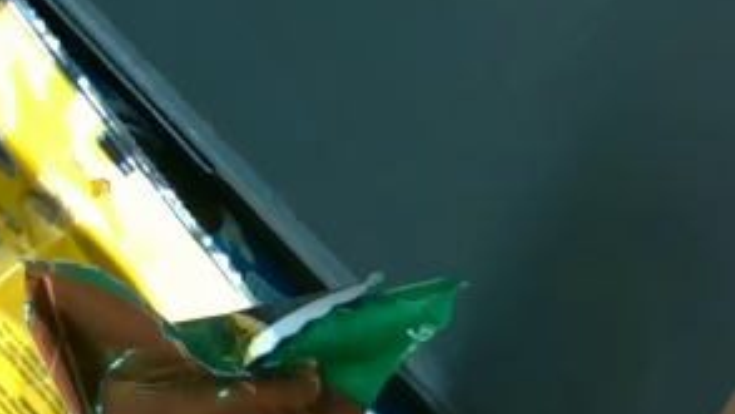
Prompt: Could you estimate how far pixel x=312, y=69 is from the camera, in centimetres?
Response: Its depth is about 18.8 cm.

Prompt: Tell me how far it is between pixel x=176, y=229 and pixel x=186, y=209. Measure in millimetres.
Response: I get 6 mm.

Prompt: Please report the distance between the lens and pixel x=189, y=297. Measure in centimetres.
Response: Estimated at 20.5 cm.

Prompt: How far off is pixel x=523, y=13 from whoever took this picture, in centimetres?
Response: 21.9 cm.

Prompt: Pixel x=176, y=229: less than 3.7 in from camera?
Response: No.

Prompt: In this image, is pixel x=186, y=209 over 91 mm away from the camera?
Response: Yes.

